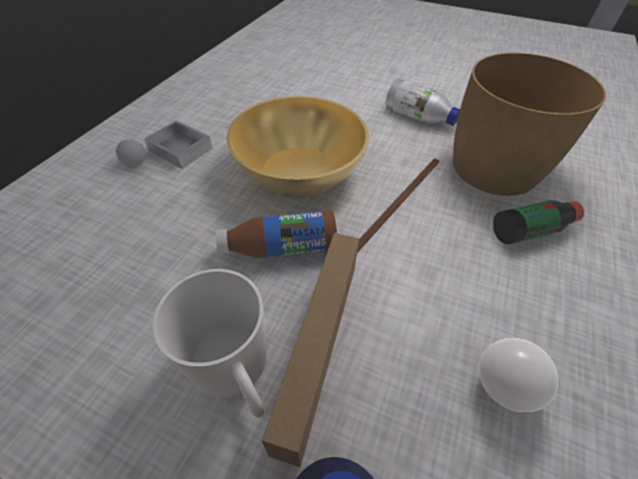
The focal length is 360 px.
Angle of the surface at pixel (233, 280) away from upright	2 deg
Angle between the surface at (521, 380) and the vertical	53 deg
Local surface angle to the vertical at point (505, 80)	2 deg
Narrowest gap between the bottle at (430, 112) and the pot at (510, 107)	2.9 cm
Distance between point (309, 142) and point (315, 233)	23.4 cm
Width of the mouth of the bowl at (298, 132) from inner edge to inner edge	19.6 cm
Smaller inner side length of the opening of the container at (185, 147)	5.8 cm
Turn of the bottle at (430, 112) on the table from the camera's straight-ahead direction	52 deg
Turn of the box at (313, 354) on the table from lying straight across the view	74 deg
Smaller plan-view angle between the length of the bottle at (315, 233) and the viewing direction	81 deg
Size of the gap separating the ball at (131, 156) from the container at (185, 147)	1.3 cm
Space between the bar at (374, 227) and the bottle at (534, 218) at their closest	12.0 cm
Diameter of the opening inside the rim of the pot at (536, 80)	16.2 cm
